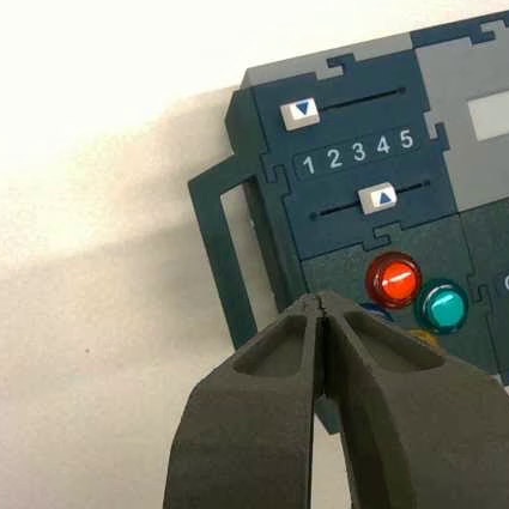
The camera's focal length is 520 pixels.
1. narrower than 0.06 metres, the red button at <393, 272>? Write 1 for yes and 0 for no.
1
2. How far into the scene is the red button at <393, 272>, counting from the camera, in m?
0.291
